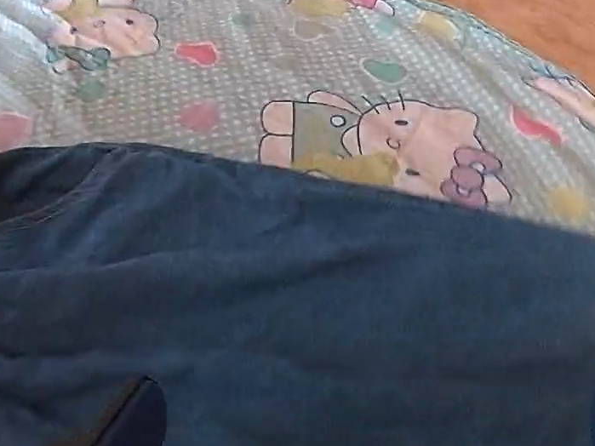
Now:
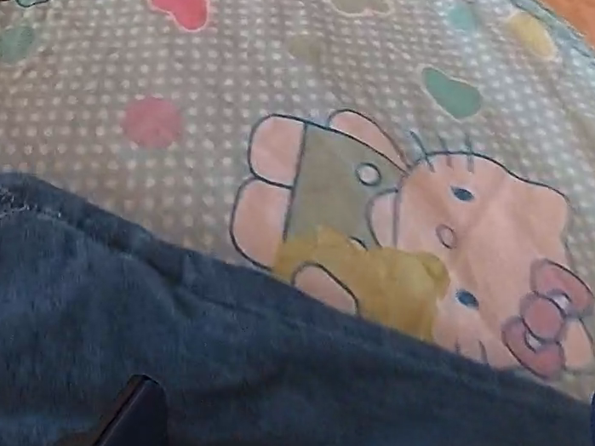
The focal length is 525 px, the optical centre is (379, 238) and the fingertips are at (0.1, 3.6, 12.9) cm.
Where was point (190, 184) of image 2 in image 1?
[230, 143]
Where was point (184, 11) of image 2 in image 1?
[201, 56]
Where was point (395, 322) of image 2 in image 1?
[369, 190]
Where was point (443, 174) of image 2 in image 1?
[386, 114]
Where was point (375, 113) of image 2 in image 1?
[336, 90]
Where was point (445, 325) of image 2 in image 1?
[401, 188]
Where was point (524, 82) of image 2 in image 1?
[434, 53]
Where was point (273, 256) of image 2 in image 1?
[289, 166]
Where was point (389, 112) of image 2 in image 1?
[345, 88]
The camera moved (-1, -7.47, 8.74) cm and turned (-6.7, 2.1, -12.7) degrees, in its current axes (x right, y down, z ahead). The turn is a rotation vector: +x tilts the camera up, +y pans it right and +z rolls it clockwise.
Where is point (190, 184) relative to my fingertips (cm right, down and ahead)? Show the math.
In image 1: (230, 143)
Lens distortion: small
Corrected for the turn = (230, 143) rotated by (6.7, -2.1, 12.7) degrees = (237, 43)
Parallax in y = 43 - 184 = -141 px
Pixels from centre = 43 - 238 = -195 px
Depth = (focal length * move down - pixels from centre * move ahead) / parallax = (525 * (-7.47) - (-195) * 8.74) / (-141) = (-3921.75 - (-1704.3)) / (-141) = -2217.45 / (-141) = 15.7 cm
Right of the camera ~ -5.9 cm
Down from the camera ~ -1.7 cm
Offset = (right, down, depth) - fingertips = (-5.9, -1.7, 15.7) - (0.1, 3.6, 12.9) = (-6.0, -5.3, 2.8) cm
Would the fingertips close on that exact spot? no
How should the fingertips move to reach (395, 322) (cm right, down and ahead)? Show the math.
In image 1: (369, 190)
Lens distortion: small
Corrected for the turn = (369, 190) rotated by (6.7, -2.1, 12.7) degrees = (367, 124)
Parallax in y = 124 - 322 = -198 px
Pixels from centre = 124 - 238 = -114 px
Depth = (focal length * move down - pixels from centre * move ahead) / parallax = (525 * (-7.47) - (-114) * 8.74) / (-198) = (-3921.75 - (-996.36)) / (-198) = -2925.39 / (-198) = 14.8 cm
Right of the camera = (x - centre x) * depth / focal length = (395 - 379) * 14.8 / 525 = 0.5 cm
Down from the camera = (y - centre y) * depth / focal length = (322 - 238) * 14.8 / 525 = 2.4 cm
Offset = (right, down, depth) - fingertips = (0.5, 2.4, 14.8) - (0.1, 3.6, 12.9) = (0.4, -1.2, 1.9) cm
Would the fingertips close on that exact spot? no
